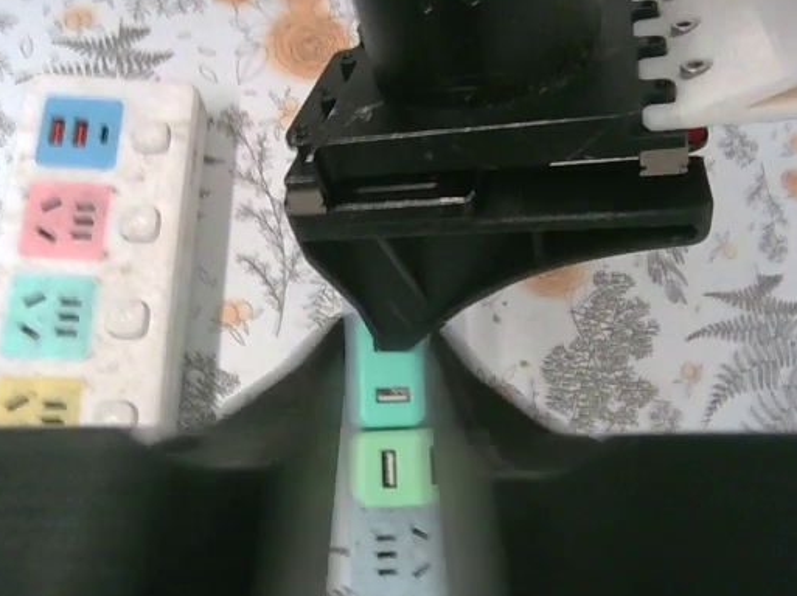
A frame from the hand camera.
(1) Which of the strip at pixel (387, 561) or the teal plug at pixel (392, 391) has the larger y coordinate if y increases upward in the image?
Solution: the teal plug
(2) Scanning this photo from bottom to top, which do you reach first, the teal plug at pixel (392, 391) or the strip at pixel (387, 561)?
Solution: the strip
